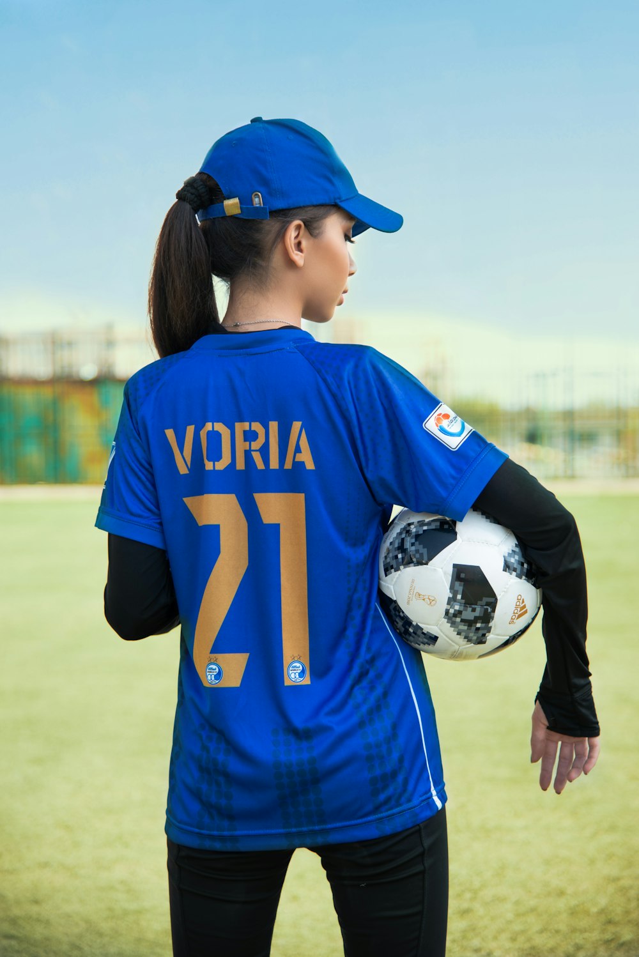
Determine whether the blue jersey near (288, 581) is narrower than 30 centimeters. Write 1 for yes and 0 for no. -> 0
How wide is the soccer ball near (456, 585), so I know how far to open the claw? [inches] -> 8.9 inches.
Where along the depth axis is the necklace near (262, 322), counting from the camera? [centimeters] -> 181.9 centimeters.
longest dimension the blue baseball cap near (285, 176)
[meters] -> 0.272 meters.
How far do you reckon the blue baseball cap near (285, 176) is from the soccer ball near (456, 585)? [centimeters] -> 58.9 centimeters.
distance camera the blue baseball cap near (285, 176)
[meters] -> 1.825 meters.
